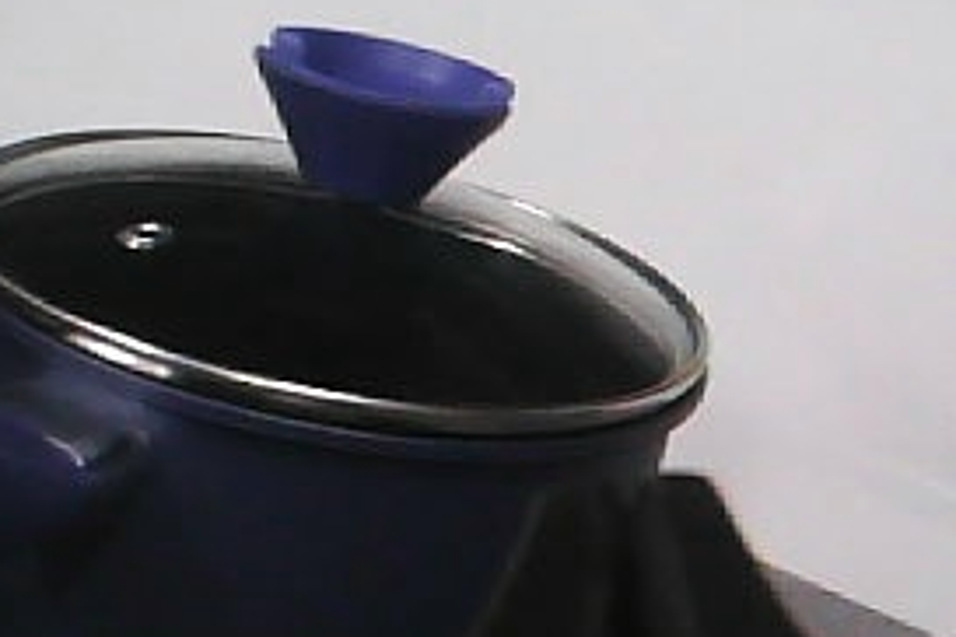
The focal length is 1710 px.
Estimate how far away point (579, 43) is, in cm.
67.0
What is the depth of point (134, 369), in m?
0.322
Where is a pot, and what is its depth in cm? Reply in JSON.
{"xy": [264, 498], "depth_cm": 32.2}
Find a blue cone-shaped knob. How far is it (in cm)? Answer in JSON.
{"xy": [386, 103], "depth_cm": 37.4}
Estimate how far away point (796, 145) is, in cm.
63.6
